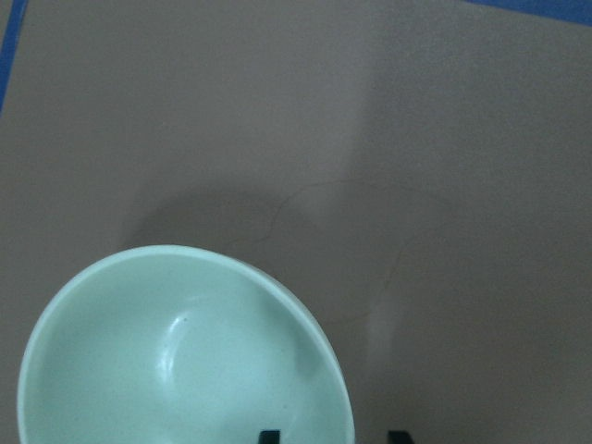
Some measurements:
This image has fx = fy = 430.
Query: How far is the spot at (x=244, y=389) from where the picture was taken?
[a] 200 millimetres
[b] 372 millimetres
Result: a
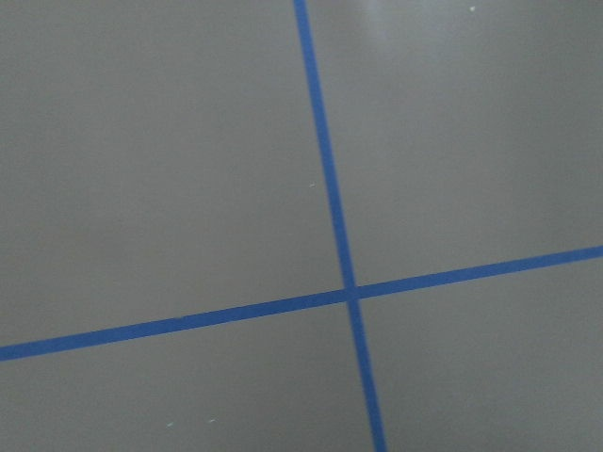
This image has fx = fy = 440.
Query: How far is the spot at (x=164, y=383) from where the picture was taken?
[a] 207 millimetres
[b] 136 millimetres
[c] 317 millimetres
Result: c
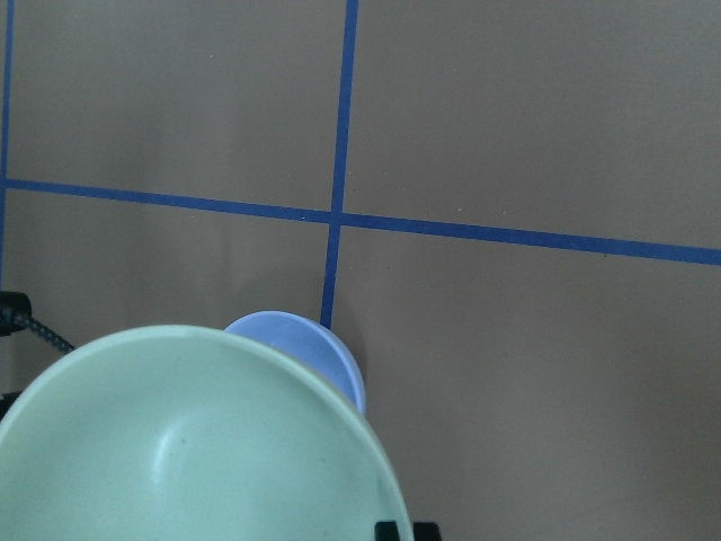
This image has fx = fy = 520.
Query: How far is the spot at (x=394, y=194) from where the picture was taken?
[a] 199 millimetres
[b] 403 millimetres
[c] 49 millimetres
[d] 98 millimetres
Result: b
